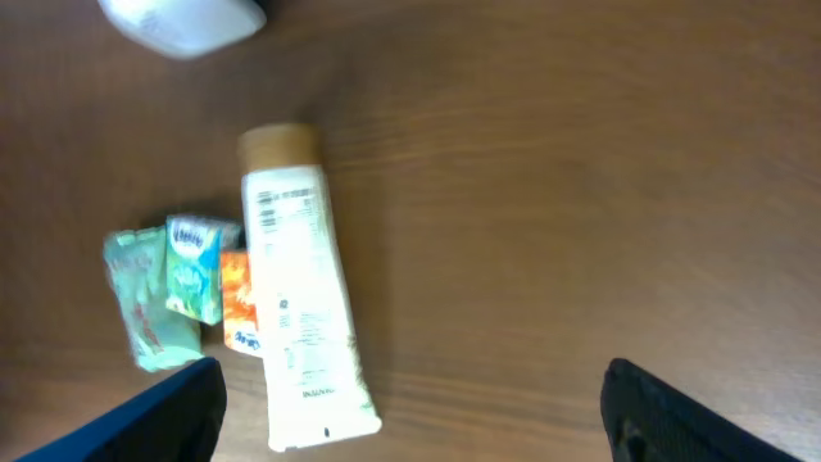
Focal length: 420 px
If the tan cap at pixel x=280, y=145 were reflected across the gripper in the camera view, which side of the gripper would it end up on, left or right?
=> right
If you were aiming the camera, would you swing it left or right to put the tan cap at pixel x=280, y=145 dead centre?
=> left
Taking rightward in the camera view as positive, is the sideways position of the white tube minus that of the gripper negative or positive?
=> negative
